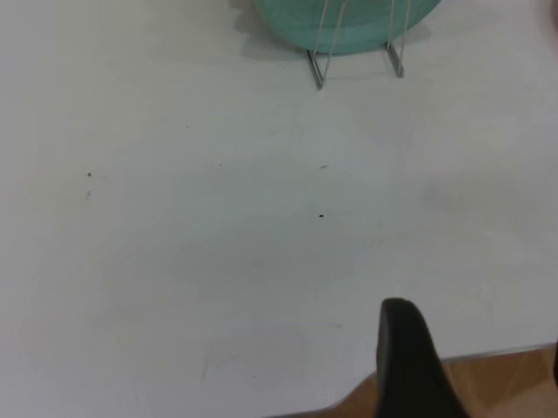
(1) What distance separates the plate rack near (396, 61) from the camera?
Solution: 55.2 centimeters.
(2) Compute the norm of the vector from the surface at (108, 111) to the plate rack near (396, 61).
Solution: 29.3 centimeters.
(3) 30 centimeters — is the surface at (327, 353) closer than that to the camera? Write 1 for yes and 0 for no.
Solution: 0
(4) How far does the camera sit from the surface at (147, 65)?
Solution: 54.6 centimeters.
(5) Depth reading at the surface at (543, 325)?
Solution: 43.1 centimeters.
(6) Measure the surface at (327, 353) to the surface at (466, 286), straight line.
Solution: 13.0 centimeters.
